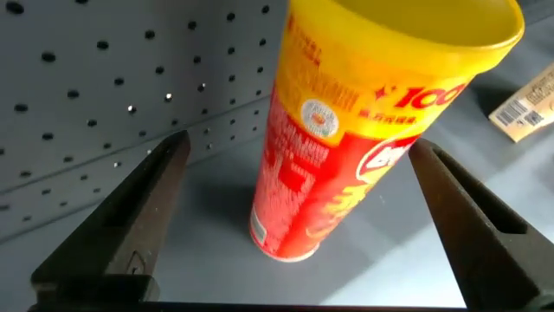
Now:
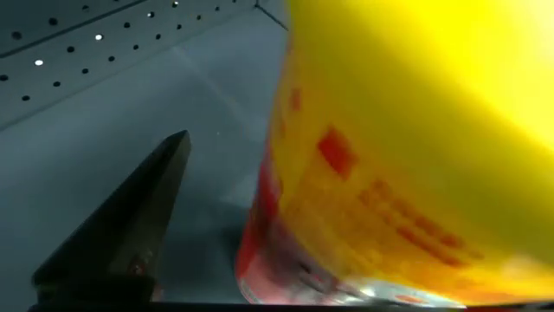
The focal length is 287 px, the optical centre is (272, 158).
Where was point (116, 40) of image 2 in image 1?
[244, 124]
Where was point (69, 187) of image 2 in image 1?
[183, 269]
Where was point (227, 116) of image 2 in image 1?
hidden
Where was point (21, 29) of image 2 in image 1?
[181, 118]
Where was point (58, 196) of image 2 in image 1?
[172, 277]
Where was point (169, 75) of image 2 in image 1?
hidden
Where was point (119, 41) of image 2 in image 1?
[246, 125]
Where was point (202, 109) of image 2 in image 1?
hidden
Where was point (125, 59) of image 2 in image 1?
[245, 139]
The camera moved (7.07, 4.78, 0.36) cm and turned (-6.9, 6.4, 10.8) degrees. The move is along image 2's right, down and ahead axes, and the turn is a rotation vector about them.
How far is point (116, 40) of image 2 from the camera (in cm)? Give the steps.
In image 1: (244, 124)
Lens distortion: small
With the camera's turn undone = (244, 124) rotated by (6.9, -6.4, -10.8) degrees = (201, 97)
Shift in x = 201 - 116 = 85 px
Pixels from centre = 201 - 272 = -71 px
Depth = (focal length × move right - pixels from centre × move ahead) / shift = (287 × 7.07 - (-71) × 0.36) / 85 = (2029.09 - (-25.56)) / 85 = 2054.65 / 85 = 24.2 cm
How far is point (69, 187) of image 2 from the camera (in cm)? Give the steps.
In image 1: (183, 269)
Lens distortion: small
With the camera's turn undone = (183, 269) rotated by (6.9, -6.4, -10.8) degrees = (171, 252)
Shift in x = 171 - 69 = 102 px
Pixels from centre = 171 - 272 = -101 px
Depth = (focal length × move right - pixels from centre × move ahead) / shift = (287 × 7.07 - (-101) × 0.36) / 102 = (2029.09 - (-36.36)) / 102 = 2065.45 / 102 = 20.2 cm
